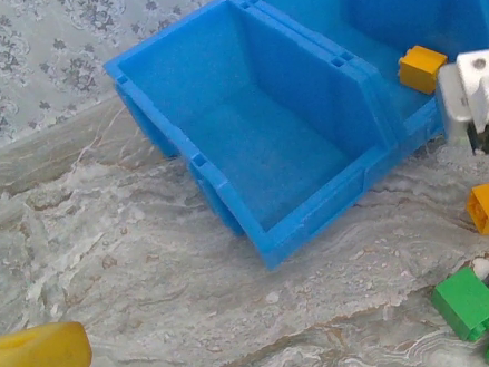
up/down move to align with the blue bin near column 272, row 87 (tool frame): Down by 0.05 metres.
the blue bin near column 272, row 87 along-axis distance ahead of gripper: 0.42 metres.
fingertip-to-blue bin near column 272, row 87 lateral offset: Left by 0.04 metres.
